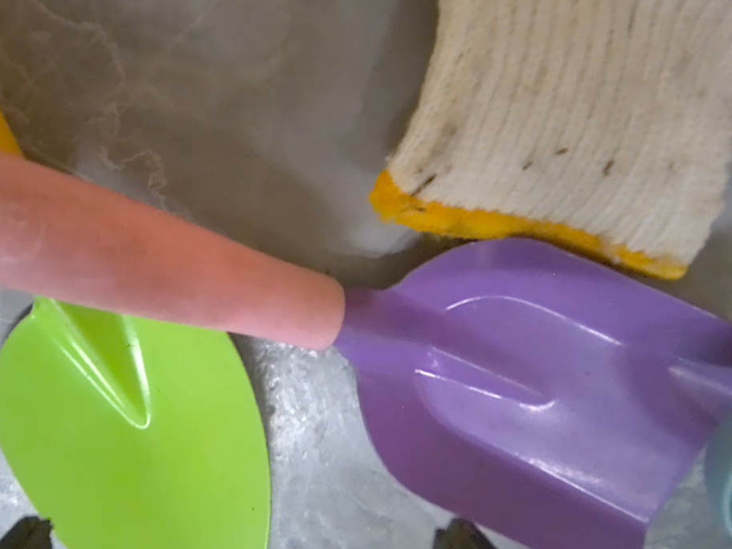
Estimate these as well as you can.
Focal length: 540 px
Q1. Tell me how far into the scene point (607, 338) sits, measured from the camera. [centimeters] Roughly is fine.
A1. around 15cm

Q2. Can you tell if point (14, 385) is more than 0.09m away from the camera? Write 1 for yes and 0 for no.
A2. 1

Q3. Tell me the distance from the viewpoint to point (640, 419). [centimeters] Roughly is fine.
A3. around 16cm

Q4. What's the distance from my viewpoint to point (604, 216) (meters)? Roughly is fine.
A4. around 0.14m

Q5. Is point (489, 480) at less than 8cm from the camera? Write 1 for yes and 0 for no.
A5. 0

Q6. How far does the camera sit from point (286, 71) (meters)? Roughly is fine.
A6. around 0.13m

